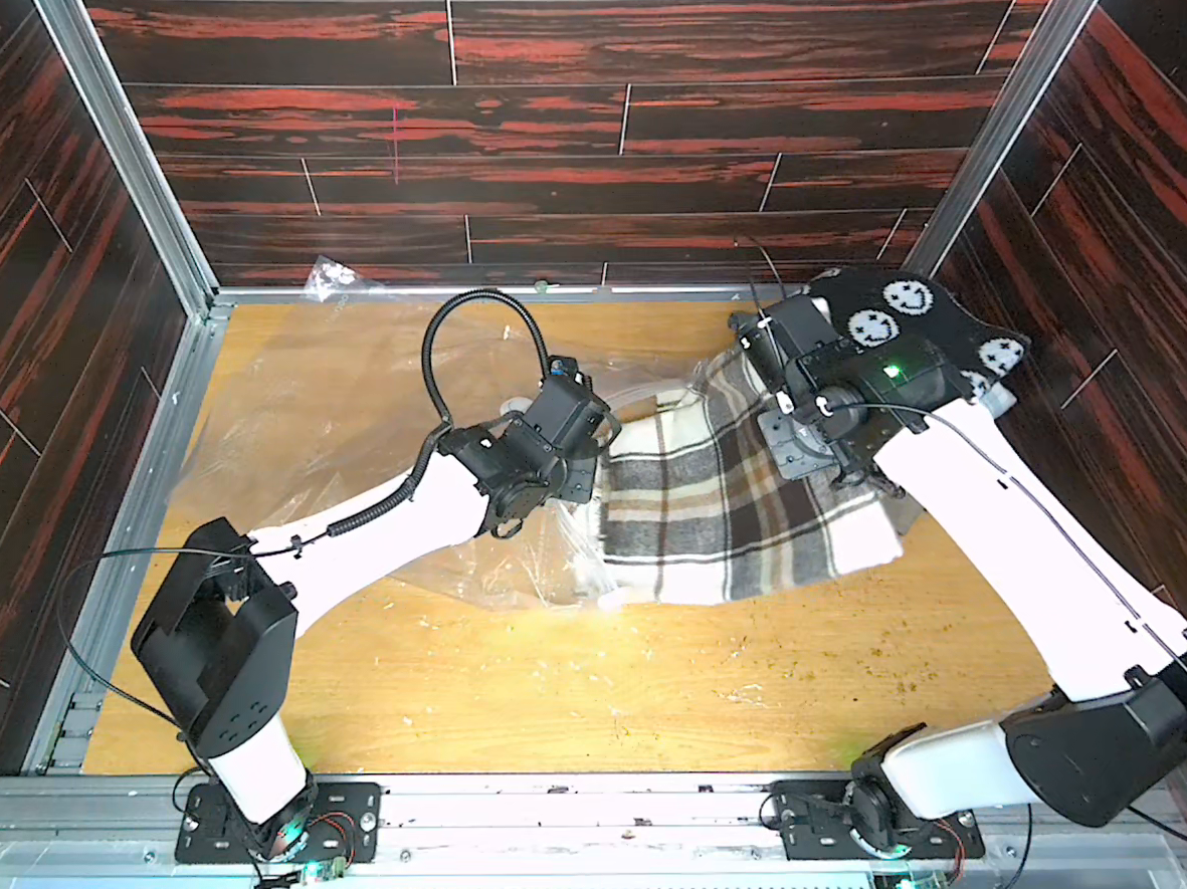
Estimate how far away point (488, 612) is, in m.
0.879
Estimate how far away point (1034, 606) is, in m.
0.445
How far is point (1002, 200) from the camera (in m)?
1.017
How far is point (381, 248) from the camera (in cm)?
119.8
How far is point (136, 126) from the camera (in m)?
1.007
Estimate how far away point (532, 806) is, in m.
0.779
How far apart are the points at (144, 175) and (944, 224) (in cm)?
117.8
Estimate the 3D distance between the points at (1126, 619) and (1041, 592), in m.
0.040
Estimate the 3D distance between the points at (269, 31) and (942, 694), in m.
1.115
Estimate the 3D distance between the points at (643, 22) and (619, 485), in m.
0.575
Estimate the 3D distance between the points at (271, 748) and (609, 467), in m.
0.534
